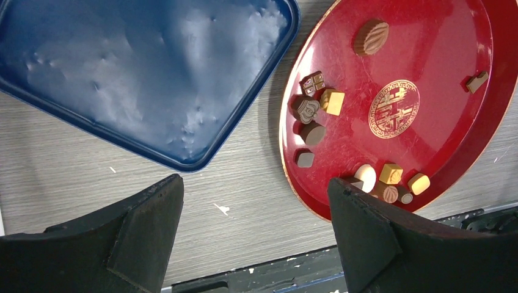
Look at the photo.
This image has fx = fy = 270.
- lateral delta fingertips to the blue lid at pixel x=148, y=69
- Left by 9.0 cm
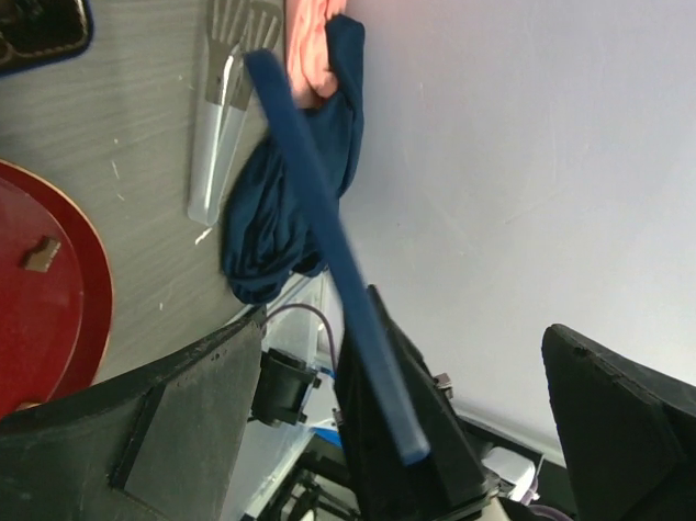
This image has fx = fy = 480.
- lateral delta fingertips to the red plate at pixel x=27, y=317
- Left by 29.8 cm
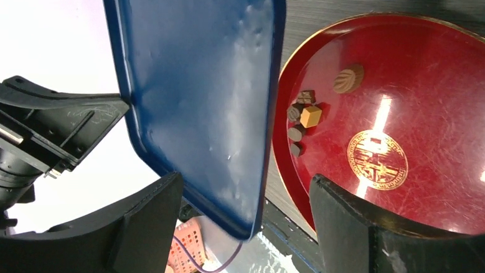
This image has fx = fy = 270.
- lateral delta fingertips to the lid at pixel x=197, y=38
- Left by 2.9 cm
